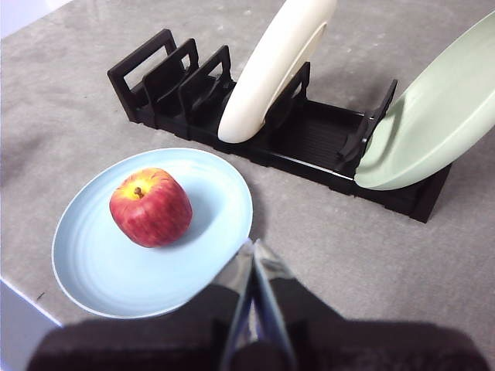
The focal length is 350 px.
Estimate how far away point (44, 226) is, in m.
0.39
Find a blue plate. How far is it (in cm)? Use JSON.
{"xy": [100, 259], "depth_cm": 35.1}
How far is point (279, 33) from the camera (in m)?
0.28
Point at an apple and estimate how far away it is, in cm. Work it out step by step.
Position in the image: (151, 207)
Edges: (125, 179), (178, 238)
Apparent span = sqrt((178 - 125)^2 + (238 - 179)^2) = 79 px
Actual span ≈ 7.4 cm
Distance from the camera = focal length * actual span / apparent span = 350 * 7.4 / 79 = 32.8 cm
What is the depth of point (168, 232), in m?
0.32
